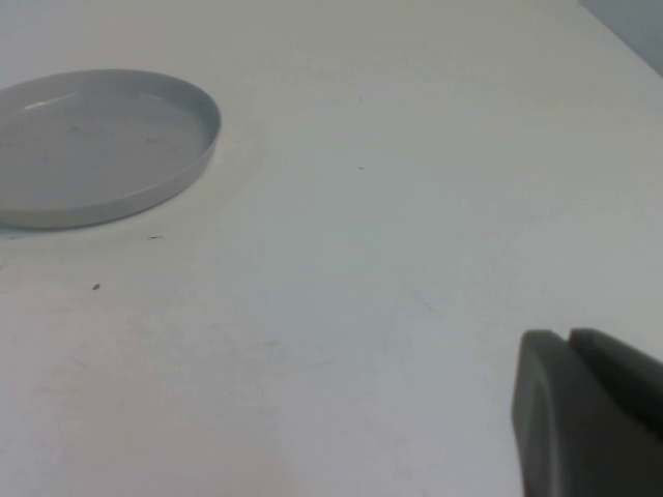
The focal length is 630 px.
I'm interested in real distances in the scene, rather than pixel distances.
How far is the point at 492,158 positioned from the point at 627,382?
373 mm

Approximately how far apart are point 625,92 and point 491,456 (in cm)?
38.4

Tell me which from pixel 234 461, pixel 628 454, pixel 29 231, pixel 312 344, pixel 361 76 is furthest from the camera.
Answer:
pixel 361 76

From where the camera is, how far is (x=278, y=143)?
45.7 centimetres

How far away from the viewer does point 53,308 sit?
33.1 centimetres

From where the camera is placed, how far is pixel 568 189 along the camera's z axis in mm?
424

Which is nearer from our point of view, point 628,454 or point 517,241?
point 628,454

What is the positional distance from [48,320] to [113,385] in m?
0.059

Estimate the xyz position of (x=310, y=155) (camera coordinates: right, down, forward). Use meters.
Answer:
(-0.014, -0.076, 0.447)

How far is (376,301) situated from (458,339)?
0.157 ft

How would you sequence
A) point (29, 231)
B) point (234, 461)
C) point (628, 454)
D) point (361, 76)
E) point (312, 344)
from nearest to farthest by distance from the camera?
point (628, 454)
point (234, 461)
point (312, 344)
point (29, 231)
point (361, 76)

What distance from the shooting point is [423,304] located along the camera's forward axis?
341 millimetres

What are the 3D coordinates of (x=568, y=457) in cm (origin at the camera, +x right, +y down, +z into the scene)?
(2.9, 2.4, 7.8)

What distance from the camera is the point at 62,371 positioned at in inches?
11.86

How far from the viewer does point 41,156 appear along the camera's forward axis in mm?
432

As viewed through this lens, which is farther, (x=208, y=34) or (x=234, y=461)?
(x=208, y=34)

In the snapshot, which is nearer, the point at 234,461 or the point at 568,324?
the point at 234,461

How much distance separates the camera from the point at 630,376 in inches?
3.85

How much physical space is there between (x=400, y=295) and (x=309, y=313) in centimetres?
5.2

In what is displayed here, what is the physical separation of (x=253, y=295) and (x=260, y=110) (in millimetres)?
203

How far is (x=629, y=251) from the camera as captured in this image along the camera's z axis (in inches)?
14.94

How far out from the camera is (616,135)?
18.84 inches

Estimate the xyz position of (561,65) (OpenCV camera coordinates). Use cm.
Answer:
(20.7, -17.5, 56.5)
